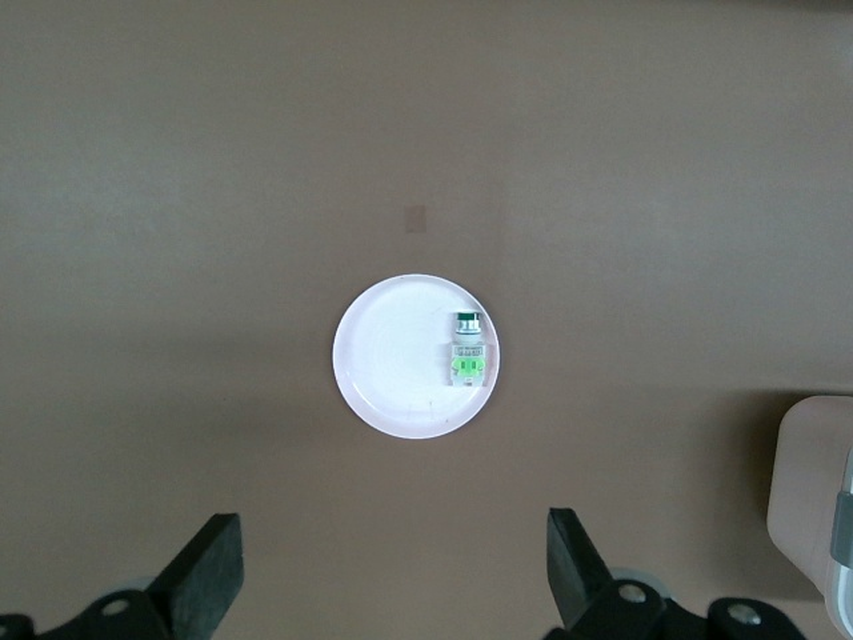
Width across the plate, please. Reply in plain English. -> The breadth of the plate is about 18.4cm.
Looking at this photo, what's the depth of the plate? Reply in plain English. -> Relative to the camera, the plate sits at a depth of 58.3cm.
